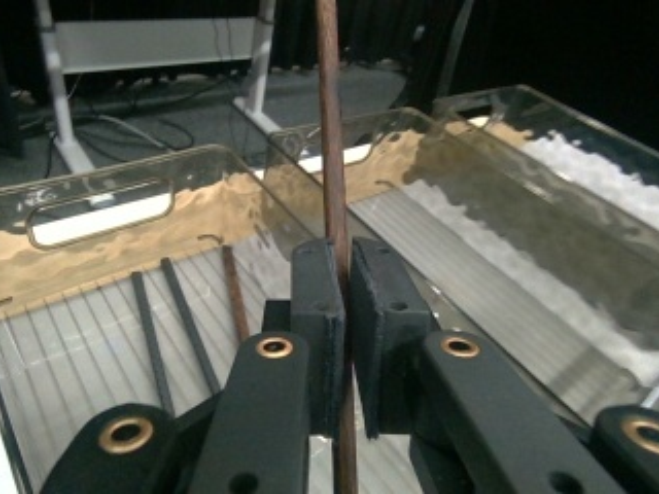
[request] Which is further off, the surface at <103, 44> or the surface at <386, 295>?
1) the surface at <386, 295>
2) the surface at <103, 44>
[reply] 2) the surface at <103, 44>
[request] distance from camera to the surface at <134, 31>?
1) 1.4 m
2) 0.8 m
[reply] 1) 1.4 m
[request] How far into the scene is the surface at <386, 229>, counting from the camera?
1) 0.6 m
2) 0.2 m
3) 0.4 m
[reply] 3) 0.4 m
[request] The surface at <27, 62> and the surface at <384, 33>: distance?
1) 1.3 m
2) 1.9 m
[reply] 2) 1.9 m
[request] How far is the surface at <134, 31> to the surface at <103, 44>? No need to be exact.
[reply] 0.1 m
